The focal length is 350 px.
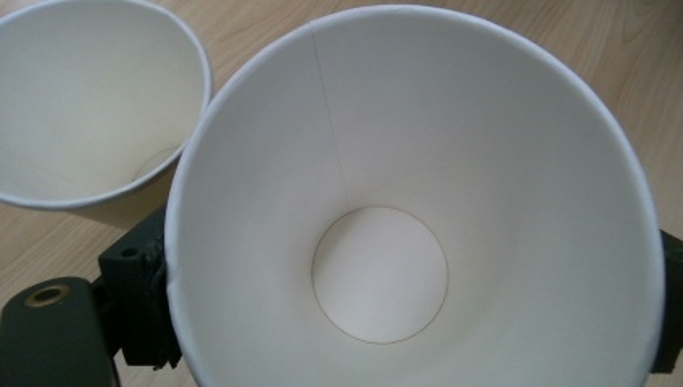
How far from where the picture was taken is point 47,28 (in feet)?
0.38

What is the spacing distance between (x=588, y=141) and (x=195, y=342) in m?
0.09

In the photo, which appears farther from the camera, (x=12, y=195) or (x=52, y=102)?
(x=52, y=102)

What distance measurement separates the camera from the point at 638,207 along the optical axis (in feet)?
0.21

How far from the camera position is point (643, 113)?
0.23 m

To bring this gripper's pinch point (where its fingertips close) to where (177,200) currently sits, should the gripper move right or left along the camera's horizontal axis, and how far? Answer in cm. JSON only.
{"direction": "left", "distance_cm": 4.1}

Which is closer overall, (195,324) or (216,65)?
(195,324)

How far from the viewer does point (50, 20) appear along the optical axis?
0.11m

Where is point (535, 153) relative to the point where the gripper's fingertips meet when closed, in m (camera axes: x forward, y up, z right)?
(-0.031, 0.017, 0.036)

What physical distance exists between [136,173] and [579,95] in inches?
7.72

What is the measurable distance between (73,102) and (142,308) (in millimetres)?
114

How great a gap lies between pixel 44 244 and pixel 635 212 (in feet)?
0.75

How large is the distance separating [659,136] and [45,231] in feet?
1.17

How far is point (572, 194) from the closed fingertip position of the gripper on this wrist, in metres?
0.06

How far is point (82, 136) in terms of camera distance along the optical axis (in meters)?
0.14

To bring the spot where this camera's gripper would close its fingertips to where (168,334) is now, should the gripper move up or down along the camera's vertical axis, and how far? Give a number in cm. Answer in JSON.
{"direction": "down", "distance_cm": 1.9}

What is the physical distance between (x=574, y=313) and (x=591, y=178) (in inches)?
1.10

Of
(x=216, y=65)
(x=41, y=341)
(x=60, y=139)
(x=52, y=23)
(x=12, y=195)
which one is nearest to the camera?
(x=41, y=341)

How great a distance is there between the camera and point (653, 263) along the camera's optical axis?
2.38 inches

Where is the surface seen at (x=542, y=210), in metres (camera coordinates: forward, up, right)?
(0.083, -0.004, 0.048)

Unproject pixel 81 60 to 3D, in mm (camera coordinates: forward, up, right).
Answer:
(127, 49, -95)

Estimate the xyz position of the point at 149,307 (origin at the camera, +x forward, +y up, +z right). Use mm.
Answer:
(63, -20, -35)

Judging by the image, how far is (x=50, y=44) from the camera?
0.387 feet

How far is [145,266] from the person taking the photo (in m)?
0.06

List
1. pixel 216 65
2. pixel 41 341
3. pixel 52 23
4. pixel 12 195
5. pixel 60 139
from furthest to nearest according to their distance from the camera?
1. pixel 216 65
2. pixel 60 139
3. pixel 52 23
4. pixel 12 195
5. pixel 41 341

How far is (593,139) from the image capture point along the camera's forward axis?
7.0 centimetres

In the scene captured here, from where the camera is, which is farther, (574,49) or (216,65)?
(574,49)
